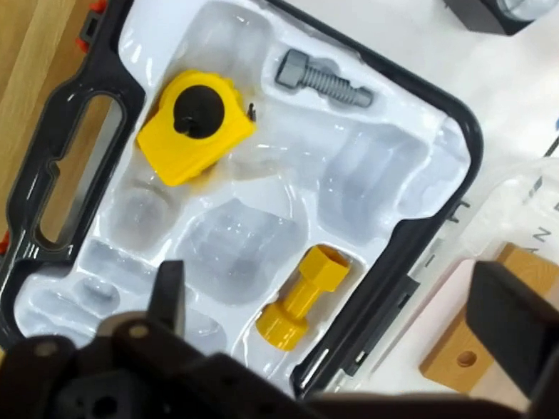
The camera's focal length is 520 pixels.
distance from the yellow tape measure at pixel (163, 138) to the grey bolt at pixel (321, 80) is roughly 0.093 meters
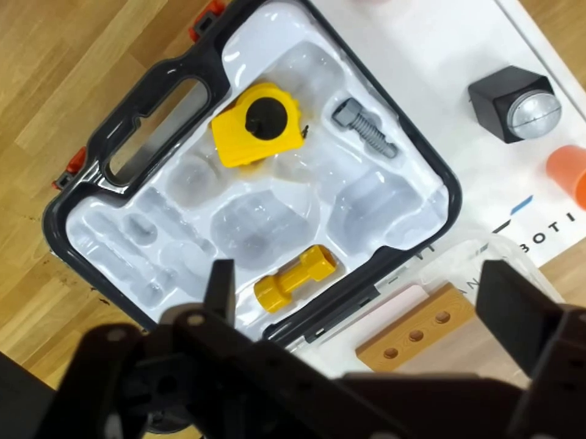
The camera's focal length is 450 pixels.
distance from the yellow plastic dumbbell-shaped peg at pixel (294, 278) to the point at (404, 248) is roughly 0.087 meters
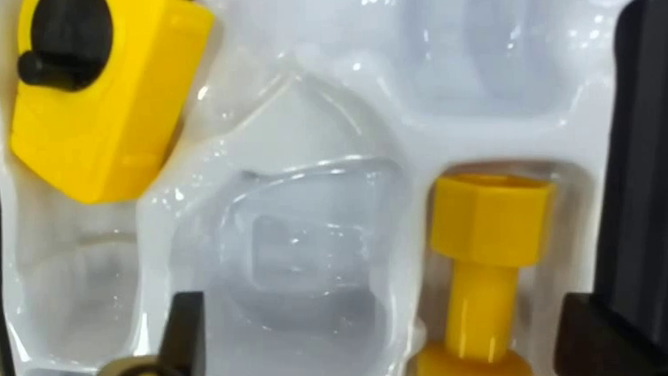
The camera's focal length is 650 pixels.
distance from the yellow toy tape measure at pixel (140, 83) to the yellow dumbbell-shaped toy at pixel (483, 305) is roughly 0.100 meters
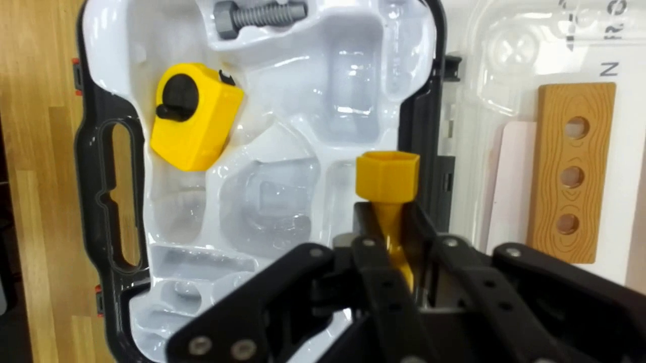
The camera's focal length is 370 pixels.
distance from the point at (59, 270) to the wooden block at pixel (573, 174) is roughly 0.532 meters
